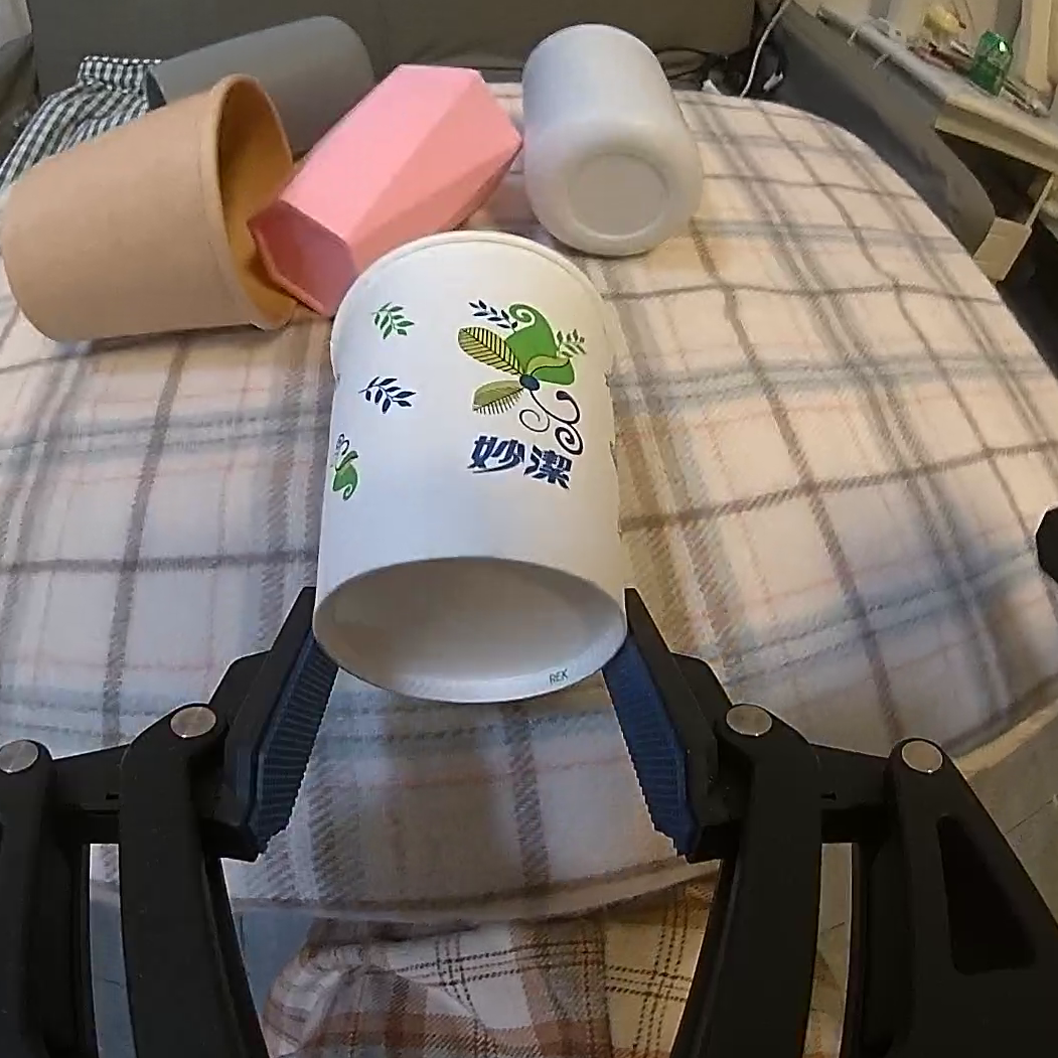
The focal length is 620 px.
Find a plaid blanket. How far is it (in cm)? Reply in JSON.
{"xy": [62, 536], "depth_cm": 16.3}
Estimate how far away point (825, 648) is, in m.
0.147
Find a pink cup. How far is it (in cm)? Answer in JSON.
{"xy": [420, 153], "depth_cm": 19.3}
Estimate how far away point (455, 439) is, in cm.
9.5
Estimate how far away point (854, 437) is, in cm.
18.9
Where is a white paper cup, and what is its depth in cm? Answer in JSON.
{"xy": [470, 558], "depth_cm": 8.5}
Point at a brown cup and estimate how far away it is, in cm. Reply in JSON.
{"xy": [124, 236], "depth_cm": 15.6}
